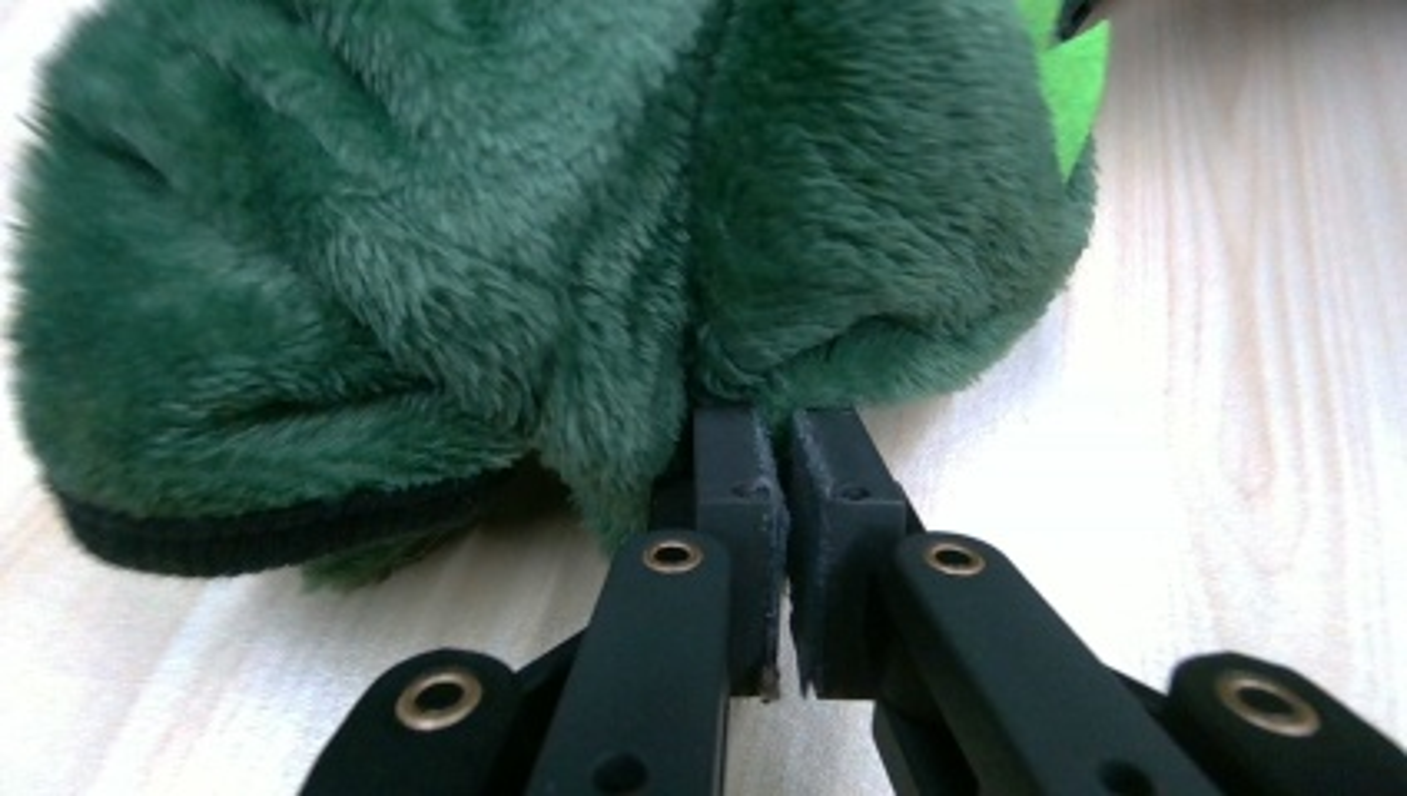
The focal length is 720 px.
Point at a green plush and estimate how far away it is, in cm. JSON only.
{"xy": [499, 250], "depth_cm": 9.3}
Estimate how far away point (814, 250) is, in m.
0.09
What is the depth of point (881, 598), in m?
0.07
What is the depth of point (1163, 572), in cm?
11.7
